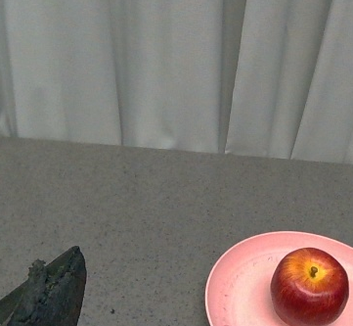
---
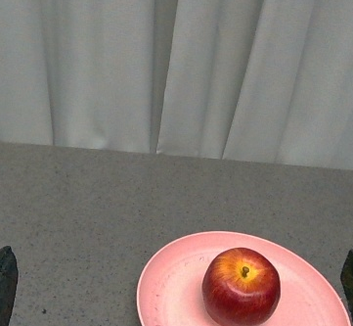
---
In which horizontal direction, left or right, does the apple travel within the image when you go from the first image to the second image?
left
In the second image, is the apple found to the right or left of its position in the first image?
left
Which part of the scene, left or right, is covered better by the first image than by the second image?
left
